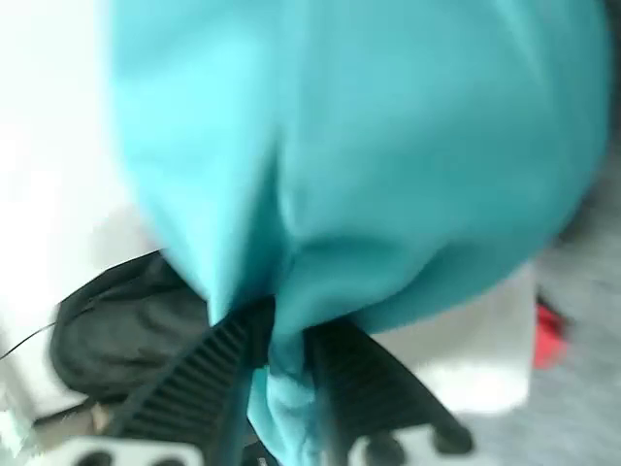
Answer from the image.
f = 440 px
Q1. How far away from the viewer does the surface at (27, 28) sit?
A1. About 36.5 centimeters

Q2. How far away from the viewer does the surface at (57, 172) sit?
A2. About 52.4 centimeters

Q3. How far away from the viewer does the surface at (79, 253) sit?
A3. About 69.3 centimeters

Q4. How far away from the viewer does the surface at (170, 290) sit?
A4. About 54.6 centimeters

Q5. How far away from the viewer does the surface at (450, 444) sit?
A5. About 7.4 centimeters

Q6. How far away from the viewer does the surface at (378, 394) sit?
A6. About 9.1 centimeters

